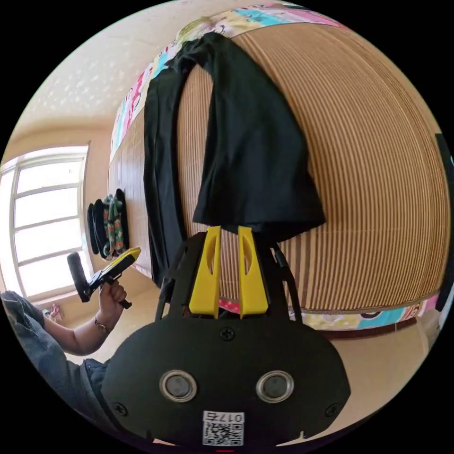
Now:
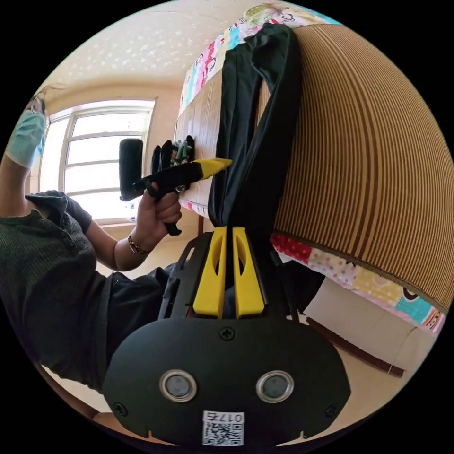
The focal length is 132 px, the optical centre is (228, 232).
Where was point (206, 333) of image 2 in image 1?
on the gripper
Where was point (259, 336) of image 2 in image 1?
on the gripper
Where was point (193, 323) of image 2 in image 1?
on the gripper
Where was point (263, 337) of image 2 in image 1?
on the gripper
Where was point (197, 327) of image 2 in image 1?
on the gripper
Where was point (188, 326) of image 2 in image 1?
on the gripper
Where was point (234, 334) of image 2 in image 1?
on the gripper
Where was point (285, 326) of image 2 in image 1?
on the gripper
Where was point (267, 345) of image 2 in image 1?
on the gripper
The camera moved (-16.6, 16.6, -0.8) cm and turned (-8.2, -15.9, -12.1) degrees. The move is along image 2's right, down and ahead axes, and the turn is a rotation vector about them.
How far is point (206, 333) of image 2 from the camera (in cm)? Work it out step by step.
Same point in image 1: it moves with the camera, so can't triangulate
Depth ~ 4.4 cm
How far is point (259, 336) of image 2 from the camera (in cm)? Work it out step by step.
Same point in image 1: it moves with the camera, so can't triangulate
Depth ~ 4.3 cm
